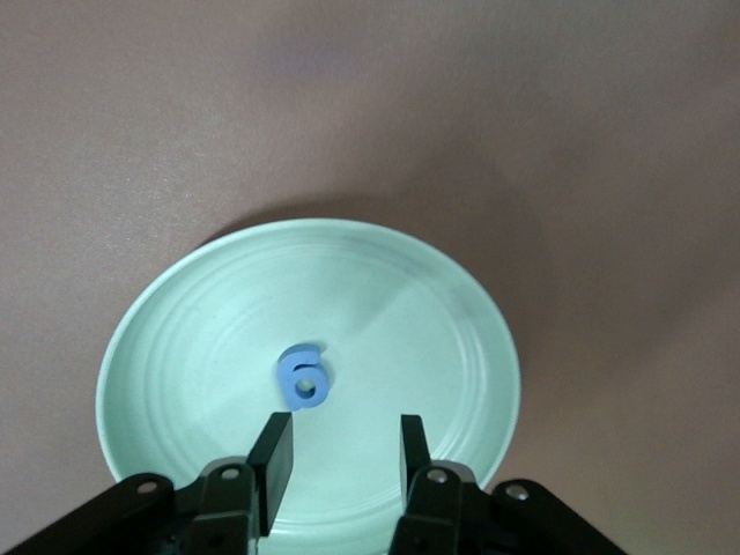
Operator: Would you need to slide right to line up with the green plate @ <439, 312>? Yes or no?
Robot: Yes
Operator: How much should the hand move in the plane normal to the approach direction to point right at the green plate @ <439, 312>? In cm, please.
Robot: Right by 4.3cm, up by 4.2cm
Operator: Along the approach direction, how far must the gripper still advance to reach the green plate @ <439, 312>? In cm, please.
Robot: ~6.4cm
